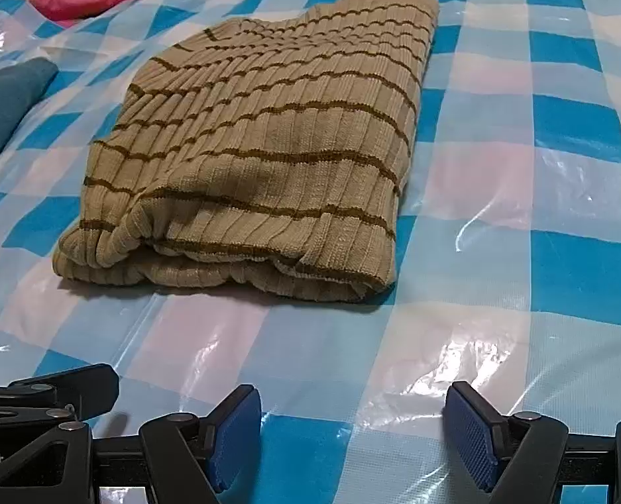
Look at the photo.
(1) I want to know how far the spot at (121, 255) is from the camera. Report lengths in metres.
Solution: Roughly 0.233m from the viewpoint.
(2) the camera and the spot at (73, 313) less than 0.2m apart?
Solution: No
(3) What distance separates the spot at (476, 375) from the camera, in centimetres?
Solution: I'd estimate 16.8cm.
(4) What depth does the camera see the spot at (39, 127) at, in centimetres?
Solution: Close to 44.0cm.
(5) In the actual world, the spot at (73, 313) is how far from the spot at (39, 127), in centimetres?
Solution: I get 29.2cm.
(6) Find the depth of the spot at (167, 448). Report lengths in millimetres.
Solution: Depth: 83mm.
